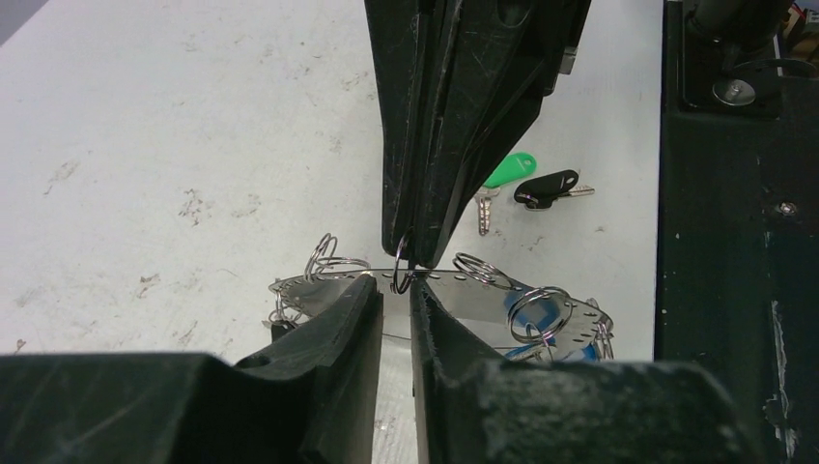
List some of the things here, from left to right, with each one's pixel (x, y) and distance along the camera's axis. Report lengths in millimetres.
- silver metal ring: [524, 301]; 156 mm
- black key: [540, 192]; 298 mm

